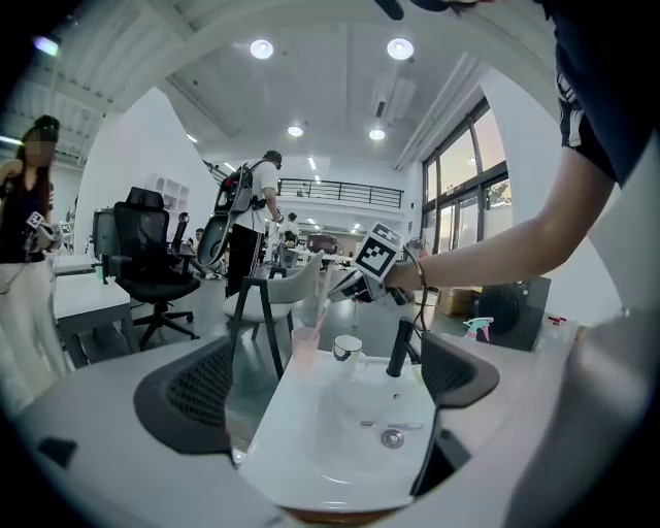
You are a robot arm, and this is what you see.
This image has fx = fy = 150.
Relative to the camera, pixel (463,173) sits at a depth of 304.7 centimetres.
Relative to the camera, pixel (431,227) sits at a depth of 463.6 centimetres.
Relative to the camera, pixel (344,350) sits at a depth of 36.4 centimetres.
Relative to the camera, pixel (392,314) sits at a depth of 230.5 centimetres.
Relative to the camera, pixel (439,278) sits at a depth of 24.0 centimetres.
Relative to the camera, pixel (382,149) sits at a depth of 557.3 centimetres.
